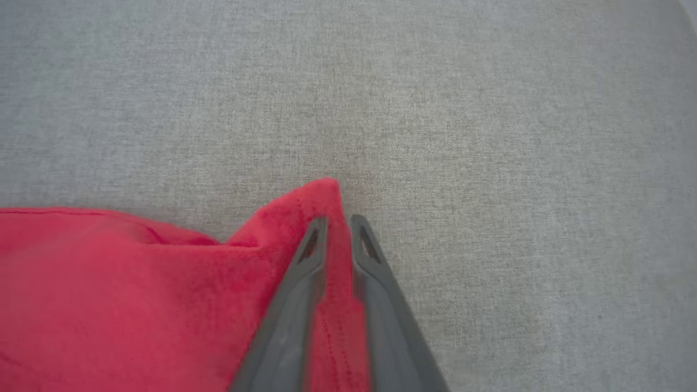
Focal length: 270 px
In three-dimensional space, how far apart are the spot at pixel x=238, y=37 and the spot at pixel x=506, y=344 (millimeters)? 192 millimeters
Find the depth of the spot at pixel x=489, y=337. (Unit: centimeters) 11.3 centimeters
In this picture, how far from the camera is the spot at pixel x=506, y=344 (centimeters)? 11.3 centimeters
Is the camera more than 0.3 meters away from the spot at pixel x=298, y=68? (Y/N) N
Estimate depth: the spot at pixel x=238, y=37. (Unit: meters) 0.132 meters
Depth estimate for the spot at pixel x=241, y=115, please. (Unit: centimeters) 12.2 centimeters
